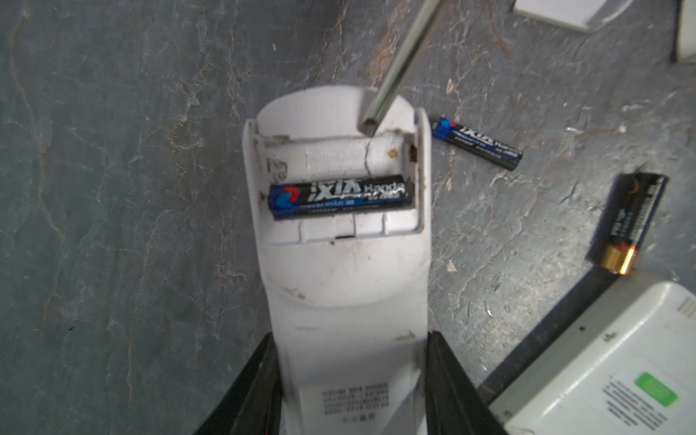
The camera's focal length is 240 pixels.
- What is the depth value of the spot at (239, 61)? Tell me briefly.
- About 5.9 inches.
- What is the depth value of the spot at (639, 394)? Tell me briefly.
- About 4.1 inches.
- What is the depth value of the spot at (243, 300)? Tell me briefly.
- About 6.4 inches.
- What is the depth value of the spot at (474, 172)? Tell me briefly.
- About 5.0 inches.
- What is the depth value of the spot at (591, 312)? Tell me briefly.
- About 4.6 inches.
